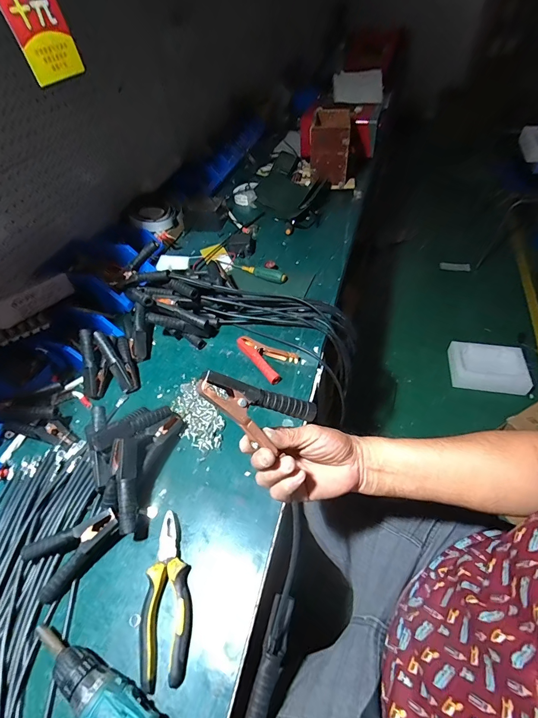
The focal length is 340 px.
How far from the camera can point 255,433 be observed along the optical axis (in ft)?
1.160

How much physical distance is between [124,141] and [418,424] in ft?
4.893

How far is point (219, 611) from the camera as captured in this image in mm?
460

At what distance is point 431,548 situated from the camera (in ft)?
1.539

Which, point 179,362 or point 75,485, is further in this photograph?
point 179,362

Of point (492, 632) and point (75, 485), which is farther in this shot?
point (75, 485)

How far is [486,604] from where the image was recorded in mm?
285

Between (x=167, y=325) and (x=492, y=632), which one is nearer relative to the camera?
(x=492, y=632)

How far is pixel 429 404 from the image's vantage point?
1489mm

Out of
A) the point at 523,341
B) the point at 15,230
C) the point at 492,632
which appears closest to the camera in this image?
the point at 492,632

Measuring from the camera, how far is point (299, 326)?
2.542ft

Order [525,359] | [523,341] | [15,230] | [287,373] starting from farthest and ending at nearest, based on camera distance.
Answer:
[523,341], [525,359], [15,230], [287,373]

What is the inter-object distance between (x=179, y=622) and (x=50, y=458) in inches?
14.32

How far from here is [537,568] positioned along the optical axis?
9.59 inches

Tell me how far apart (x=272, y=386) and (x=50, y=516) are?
16.98 inches

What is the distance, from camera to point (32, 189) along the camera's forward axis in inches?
31.29

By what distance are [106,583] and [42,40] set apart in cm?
75.5

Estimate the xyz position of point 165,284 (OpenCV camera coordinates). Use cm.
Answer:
(-23.6, -17.1, 76.7)

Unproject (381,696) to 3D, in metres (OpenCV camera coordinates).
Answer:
(0.124, 0.374, 0.372)

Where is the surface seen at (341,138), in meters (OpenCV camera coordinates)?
(0.226, -0.689, 1.050)

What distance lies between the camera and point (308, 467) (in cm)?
39.4

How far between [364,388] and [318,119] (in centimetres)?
104.7

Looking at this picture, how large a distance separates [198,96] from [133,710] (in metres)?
1.577
